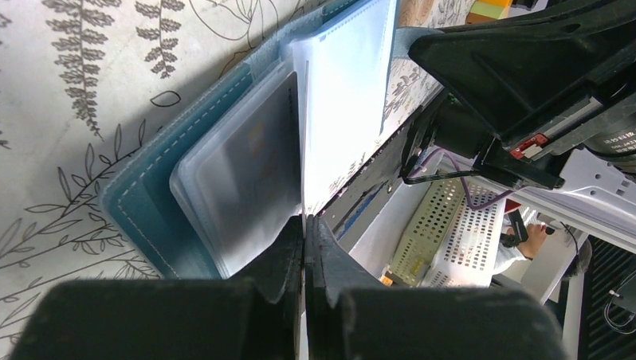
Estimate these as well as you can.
The estimated depth of the spot at pixel (288, 79) from the camera is 11.6 centimeters.
Of the spot at pixel (136, 115) and the spot at pixel (417, 167), the more remote from the camera is the spot at pixel (417, 167).
When the spot at pixel (2, 59) and the spot at pixel (538, 148) are compared by distance to the camera, the closer is the spot at pixel (2, 59).
Looking through the camera, the spot at pixel (350, 46) is about 13.8 centimeters away.
